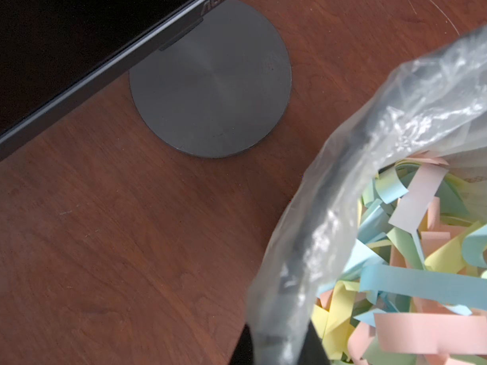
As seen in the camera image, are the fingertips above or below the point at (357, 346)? above
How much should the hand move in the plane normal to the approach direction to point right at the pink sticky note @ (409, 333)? 7.3cm to the right / 6.2cm down
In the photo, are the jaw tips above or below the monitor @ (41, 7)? below
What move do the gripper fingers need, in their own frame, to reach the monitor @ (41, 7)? 10.9cm to the left / 9.3cm up / 7.5cm forward
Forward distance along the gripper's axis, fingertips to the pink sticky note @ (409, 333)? approx. 3.3cm
